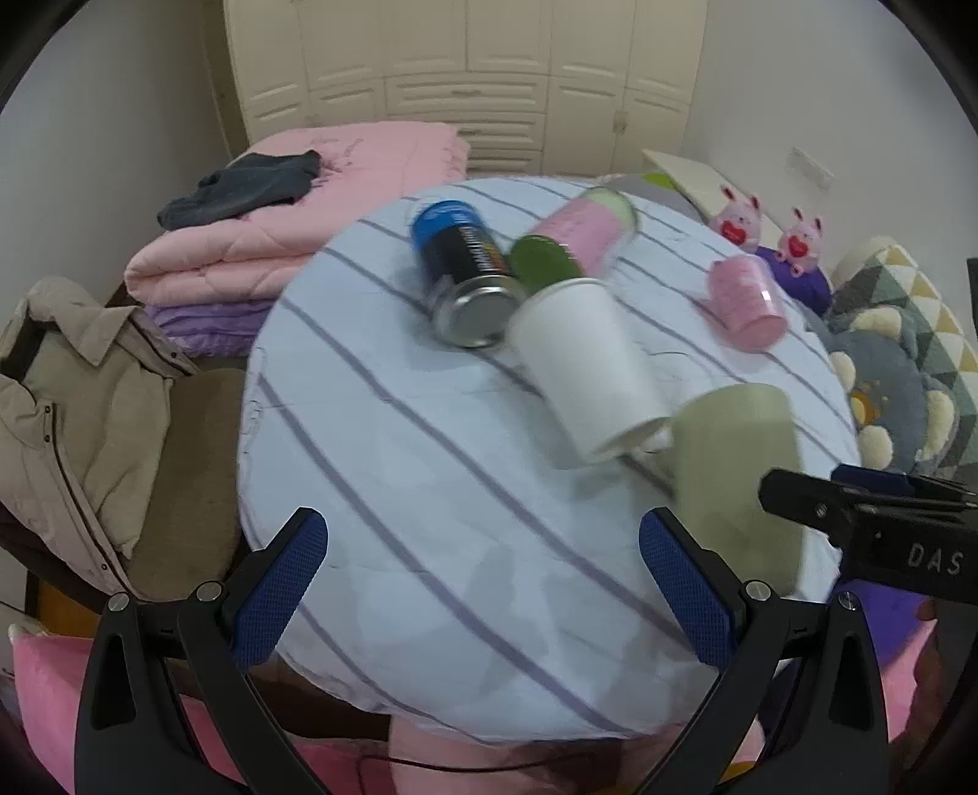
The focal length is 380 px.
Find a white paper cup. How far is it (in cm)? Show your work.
Position in the image: (568, 335)
Opposite edges: (544, 397), (633, 340)
Size in the image = √((633 − 544)² + (397 − 340)²) = 106 px
True size ≈ 5.7 cm
Depth = focal length × true size ÷ size in the image = 380 × 5.7 ÷ 106 = 20.4 cm
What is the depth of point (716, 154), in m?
1.254
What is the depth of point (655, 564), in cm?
9.4
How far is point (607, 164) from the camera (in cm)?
166.7
